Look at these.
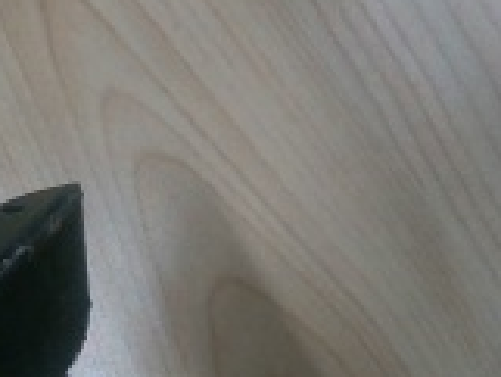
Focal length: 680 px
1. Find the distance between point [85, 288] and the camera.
approximately 0.101 m
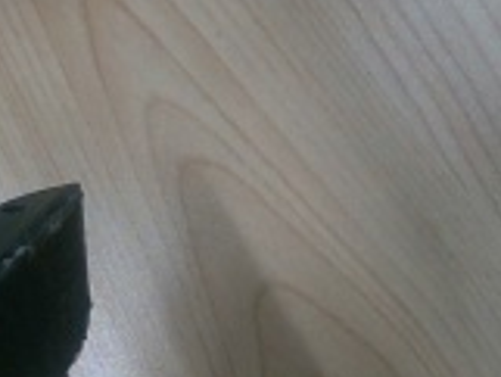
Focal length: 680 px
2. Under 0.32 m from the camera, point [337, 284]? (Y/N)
Y
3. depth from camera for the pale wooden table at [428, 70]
approximately 0.139 m
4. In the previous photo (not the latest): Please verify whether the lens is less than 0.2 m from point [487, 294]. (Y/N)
Y
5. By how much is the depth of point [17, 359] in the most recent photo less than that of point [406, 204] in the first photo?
0.056 m
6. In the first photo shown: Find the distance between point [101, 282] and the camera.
approximately 0.135 m
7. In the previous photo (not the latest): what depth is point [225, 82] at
approximately 0.140 m
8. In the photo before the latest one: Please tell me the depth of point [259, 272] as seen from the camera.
approximately 0.133 m
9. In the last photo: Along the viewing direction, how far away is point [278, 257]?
approximately 0.134 m
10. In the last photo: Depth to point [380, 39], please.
approximately 0.141 m
